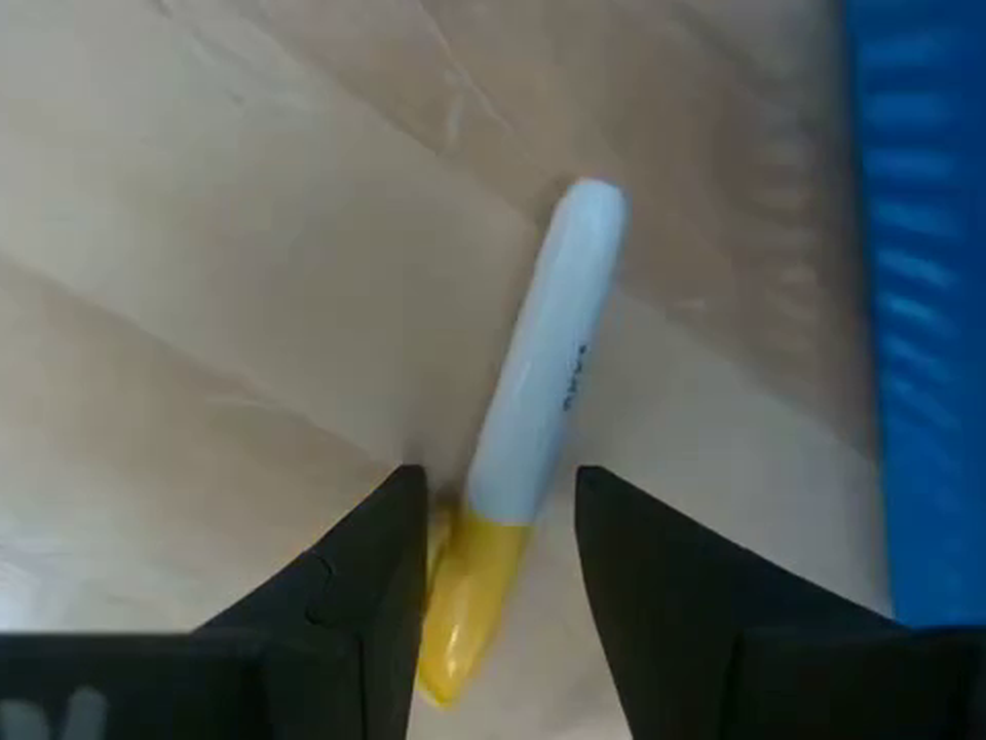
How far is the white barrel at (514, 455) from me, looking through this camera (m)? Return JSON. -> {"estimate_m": 0.105}
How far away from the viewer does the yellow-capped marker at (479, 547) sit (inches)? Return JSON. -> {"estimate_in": 4.3}
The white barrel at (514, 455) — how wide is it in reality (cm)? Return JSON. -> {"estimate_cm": 1.1}
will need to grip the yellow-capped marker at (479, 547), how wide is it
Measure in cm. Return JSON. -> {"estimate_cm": 1.3}
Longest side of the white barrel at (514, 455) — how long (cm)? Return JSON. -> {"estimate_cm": 5.4}
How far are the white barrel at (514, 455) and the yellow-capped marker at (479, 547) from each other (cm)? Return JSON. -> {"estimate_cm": 1.7}
